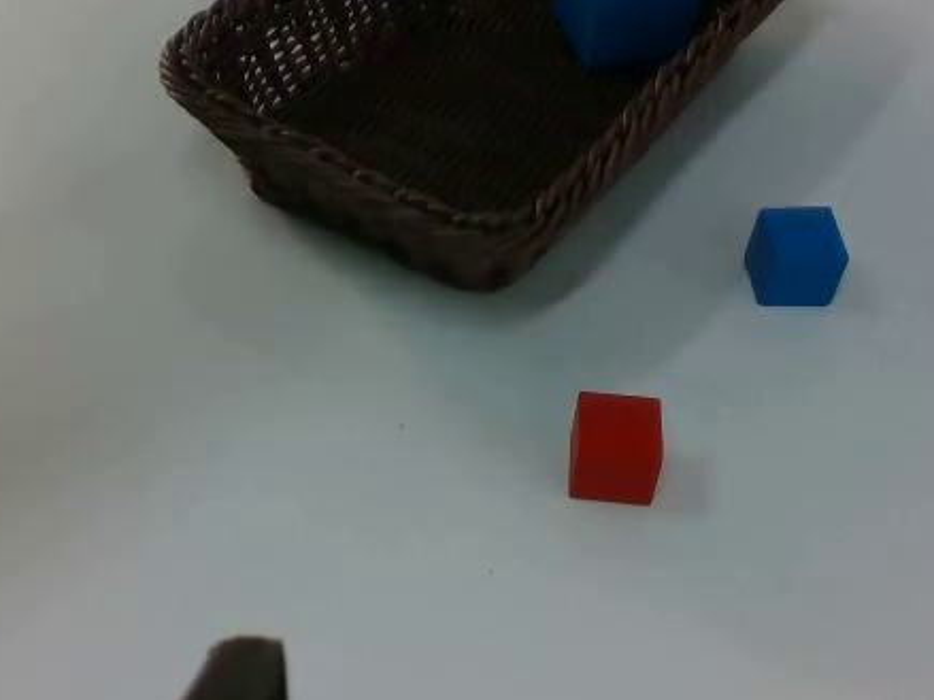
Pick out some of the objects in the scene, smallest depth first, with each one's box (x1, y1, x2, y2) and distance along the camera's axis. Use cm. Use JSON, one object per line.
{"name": "red cube", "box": [568, 391, 664, 504], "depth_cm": 45.5}
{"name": "blue cube", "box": [745, 206, 849, 306], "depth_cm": 51.3}

